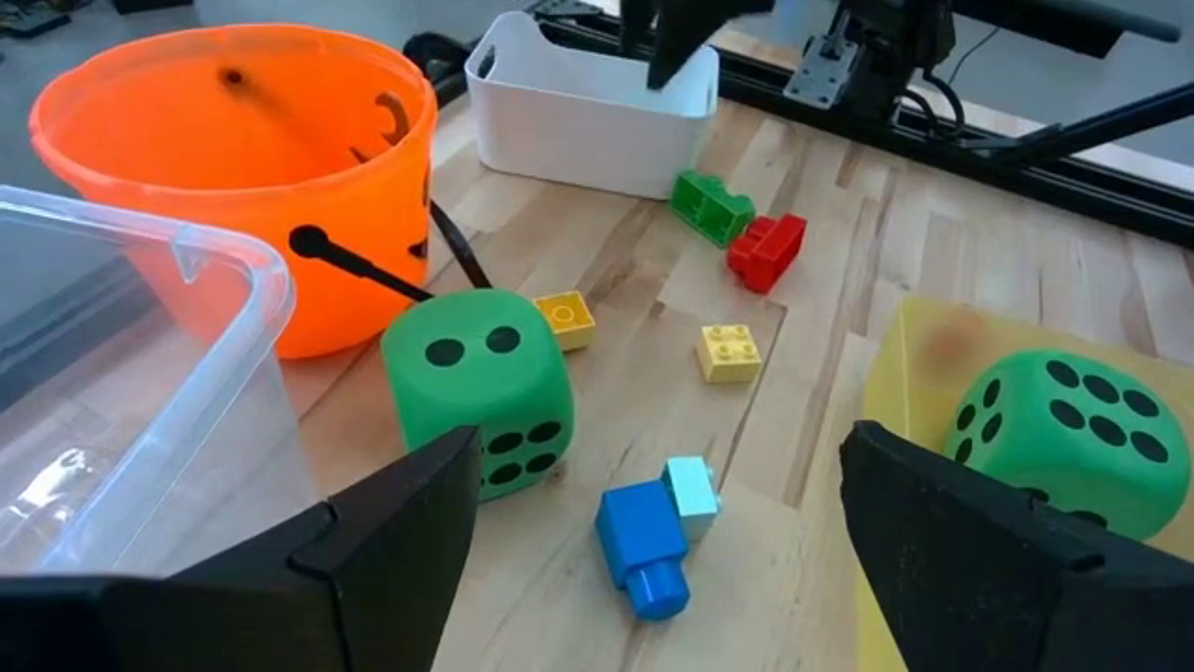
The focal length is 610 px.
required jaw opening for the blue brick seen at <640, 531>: 39 millimetres
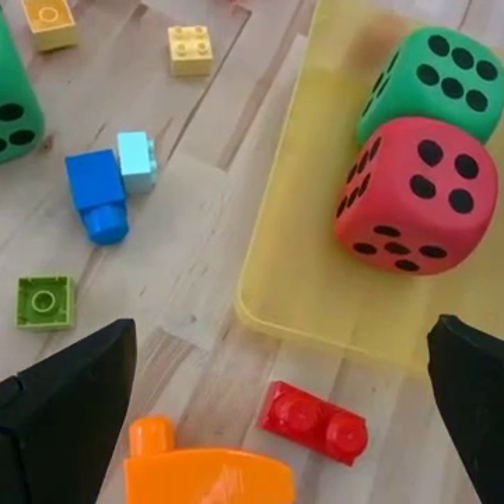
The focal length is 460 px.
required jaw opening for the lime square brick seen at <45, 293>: 34 millimetres
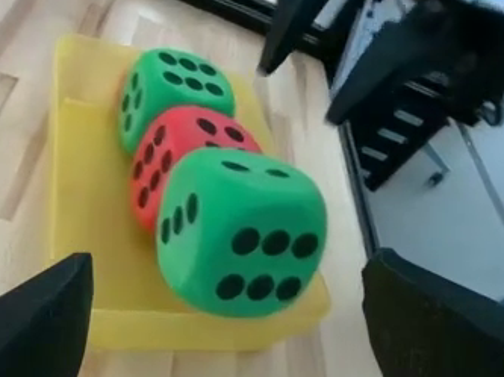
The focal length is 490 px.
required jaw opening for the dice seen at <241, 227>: 100 millimetres
